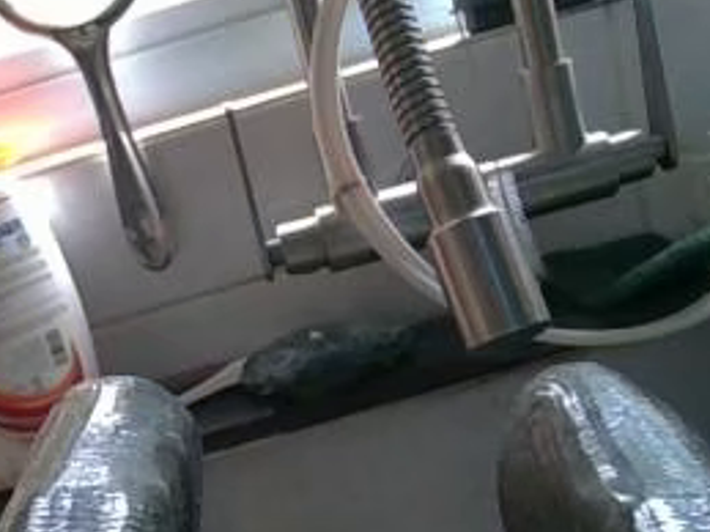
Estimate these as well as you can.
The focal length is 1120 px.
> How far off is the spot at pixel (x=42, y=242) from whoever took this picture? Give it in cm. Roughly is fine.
48 cm.
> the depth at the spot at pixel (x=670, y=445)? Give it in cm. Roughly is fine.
8 cm.
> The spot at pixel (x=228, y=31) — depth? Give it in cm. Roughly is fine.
57 cm.
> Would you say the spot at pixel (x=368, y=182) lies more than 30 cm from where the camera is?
Yes.
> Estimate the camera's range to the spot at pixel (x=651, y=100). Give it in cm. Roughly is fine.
49 cm.
